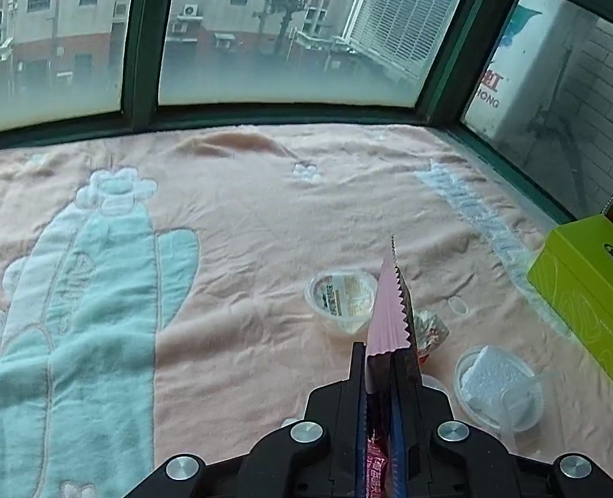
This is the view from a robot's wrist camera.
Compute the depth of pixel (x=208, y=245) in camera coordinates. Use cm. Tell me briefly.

Along the camera's viewing axis, pixel (x=208, y=245) is 40.1 cm out.

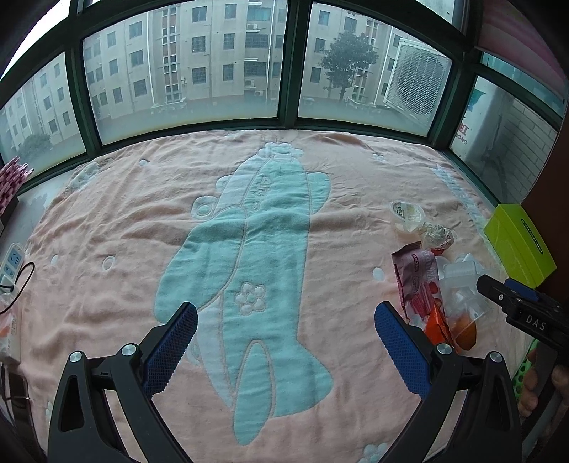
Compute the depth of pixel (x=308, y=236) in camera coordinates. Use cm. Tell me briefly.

Along the camera's viewing axis, pixel (x=308, y=236) is 30.9 cm out.

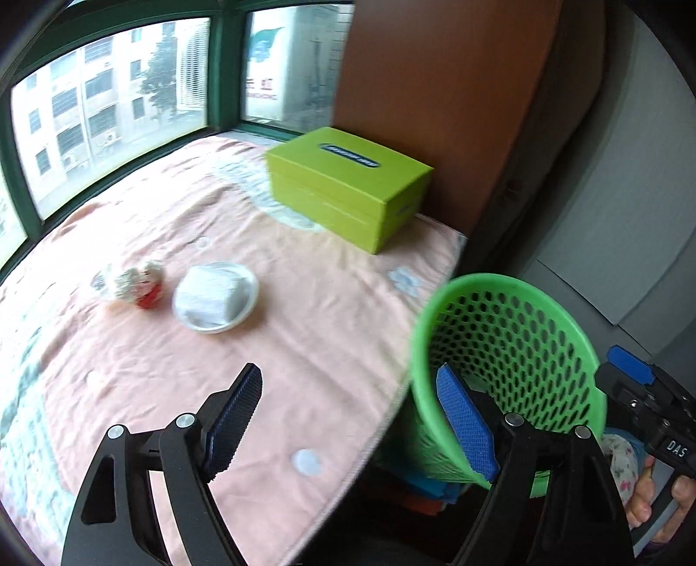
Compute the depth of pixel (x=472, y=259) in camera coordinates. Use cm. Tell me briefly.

Along the camera's viewing axis, pixel (x=472, y=259) is 79.6 cm out.

